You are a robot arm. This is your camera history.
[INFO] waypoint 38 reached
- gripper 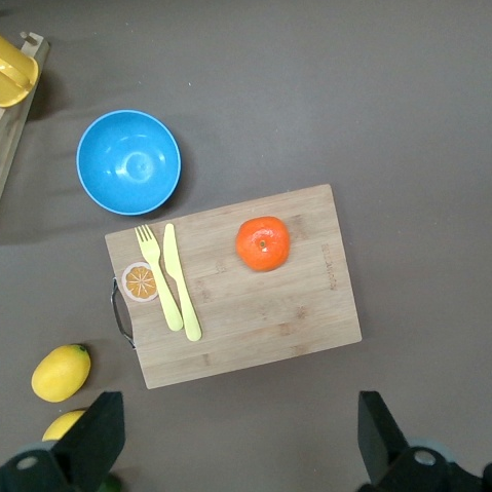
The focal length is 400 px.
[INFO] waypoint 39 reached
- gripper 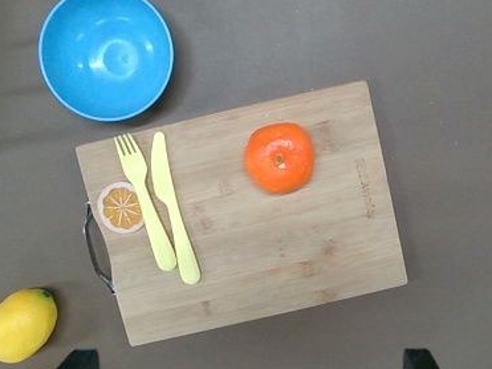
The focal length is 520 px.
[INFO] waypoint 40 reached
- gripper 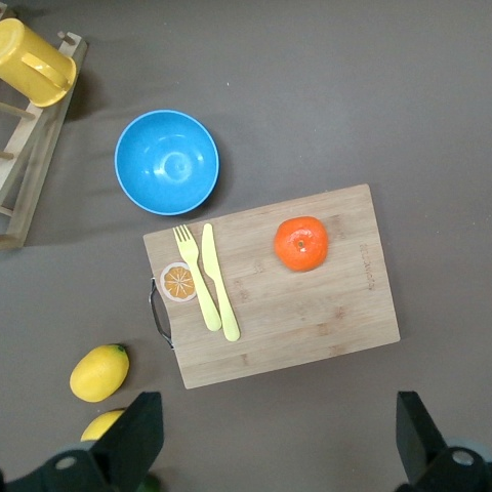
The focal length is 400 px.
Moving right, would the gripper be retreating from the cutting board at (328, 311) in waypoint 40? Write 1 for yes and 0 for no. 0
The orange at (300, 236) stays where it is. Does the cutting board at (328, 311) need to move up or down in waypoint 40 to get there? up
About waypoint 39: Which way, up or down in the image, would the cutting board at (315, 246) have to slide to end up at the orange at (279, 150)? up
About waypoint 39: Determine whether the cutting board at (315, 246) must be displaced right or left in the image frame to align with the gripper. left
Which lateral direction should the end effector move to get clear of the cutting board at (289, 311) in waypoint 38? left
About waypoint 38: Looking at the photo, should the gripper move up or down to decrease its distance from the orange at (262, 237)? up
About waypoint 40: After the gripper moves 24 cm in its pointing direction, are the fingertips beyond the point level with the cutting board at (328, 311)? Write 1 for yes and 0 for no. 0
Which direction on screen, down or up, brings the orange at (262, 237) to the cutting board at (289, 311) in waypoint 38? down
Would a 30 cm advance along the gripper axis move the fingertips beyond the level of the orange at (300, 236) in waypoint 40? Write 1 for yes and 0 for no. 0
